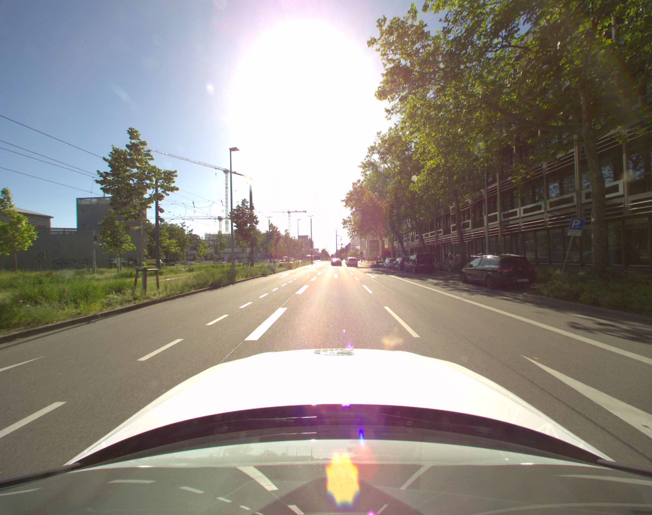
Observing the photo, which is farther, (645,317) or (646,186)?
(646,186)

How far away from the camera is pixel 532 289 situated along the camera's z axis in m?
10.5

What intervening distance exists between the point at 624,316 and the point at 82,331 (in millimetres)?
12555

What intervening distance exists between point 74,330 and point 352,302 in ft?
21.8

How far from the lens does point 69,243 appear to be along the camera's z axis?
35.3m

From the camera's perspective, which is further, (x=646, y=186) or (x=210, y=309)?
(x=646, y=186)

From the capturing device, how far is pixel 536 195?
21.0m

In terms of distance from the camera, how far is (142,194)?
331 inches

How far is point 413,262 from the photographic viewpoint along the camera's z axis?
73.7 feet

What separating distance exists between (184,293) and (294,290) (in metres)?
4.42

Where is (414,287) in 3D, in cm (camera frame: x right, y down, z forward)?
(411, 153, 1193)

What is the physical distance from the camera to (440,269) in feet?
77.5

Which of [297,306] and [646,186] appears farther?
[646,186]

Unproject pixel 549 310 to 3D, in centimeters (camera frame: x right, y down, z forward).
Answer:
(615, 150, 686)

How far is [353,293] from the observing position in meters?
10.1

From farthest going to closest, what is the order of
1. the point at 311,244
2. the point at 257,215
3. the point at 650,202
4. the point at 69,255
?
the point at 311,244
the point at 69,255
the point at 257,215
the point at 650,202

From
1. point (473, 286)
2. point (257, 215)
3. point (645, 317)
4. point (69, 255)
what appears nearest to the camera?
point (645, 317)

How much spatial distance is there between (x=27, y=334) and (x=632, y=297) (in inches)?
542

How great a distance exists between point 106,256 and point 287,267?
106 feet

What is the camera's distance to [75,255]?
36125mm

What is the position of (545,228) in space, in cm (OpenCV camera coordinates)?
(1776, -225, 2016)

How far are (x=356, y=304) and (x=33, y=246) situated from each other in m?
45.5

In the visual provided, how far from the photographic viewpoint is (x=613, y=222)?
1568cm
